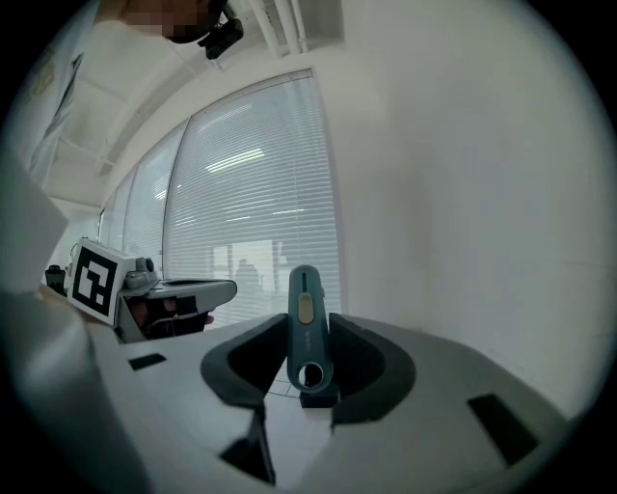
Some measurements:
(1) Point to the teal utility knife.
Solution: (307, 323)
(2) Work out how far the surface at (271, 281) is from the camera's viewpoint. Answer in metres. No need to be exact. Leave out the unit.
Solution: 0.57
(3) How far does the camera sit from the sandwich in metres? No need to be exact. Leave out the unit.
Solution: not in this picture
